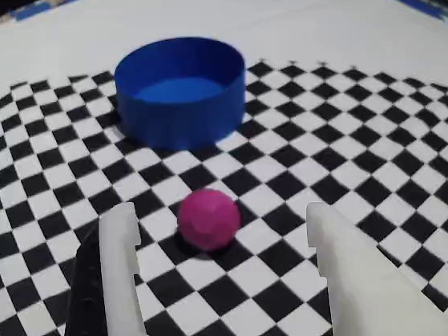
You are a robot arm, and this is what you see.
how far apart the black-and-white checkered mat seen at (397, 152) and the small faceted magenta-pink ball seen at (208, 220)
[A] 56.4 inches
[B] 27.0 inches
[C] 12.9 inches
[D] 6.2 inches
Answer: D
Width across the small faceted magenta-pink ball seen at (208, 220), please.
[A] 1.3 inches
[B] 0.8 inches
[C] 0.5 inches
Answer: A
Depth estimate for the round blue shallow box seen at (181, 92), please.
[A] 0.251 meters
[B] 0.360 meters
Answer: B
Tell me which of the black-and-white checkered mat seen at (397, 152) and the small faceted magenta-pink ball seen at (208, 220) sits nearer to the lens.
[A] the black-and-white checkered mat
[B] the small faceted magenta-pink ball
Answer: B
